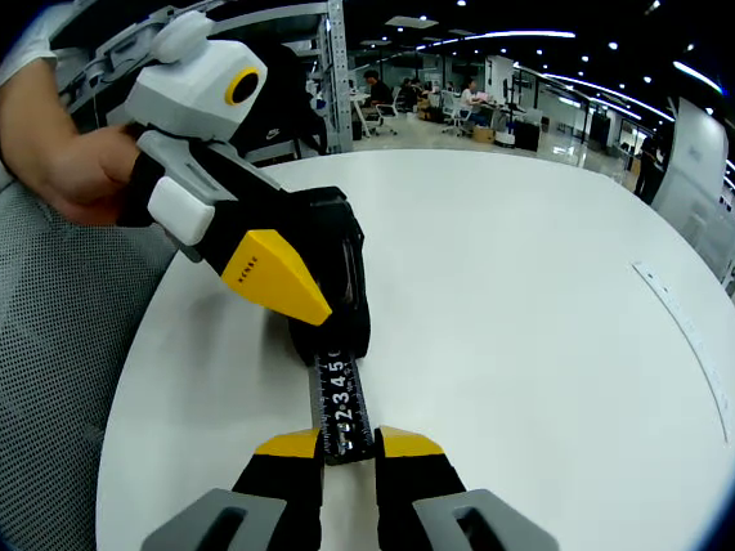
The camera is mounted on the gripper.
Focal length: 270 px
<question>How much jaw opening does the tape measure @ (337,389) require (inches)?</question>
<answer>The width across the tape measure @ (337,389) works out to 0.9 inches.</answer>
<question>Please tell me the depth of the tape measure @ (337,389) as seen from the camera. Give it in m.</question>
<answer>The tape measure @ (337,389) is at a depth of 0.130 metres.</answer>
